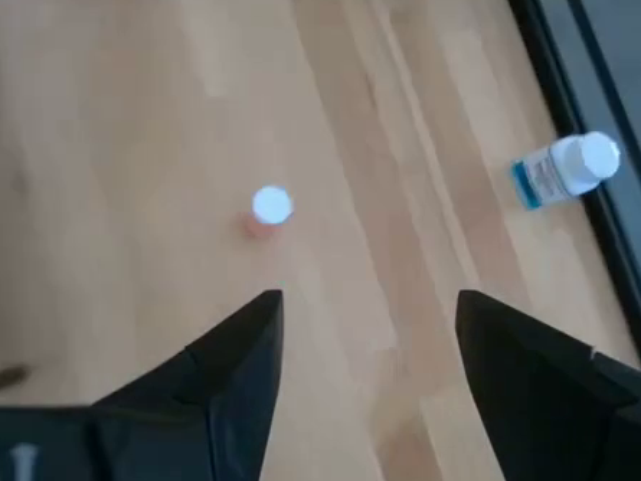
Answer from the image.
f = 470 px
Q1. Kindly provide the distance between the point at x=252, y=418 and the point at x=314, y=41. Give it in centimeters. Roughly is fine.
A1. Roughly 39 centimeters.

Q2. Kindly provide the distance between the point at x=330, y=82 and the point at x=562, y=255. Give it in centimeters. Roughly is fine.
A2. Roughly 28 centimeters.

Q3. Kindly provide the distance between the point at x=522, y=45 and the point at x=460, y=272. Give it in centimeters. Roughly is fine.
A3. Roughly 26 centimeters.

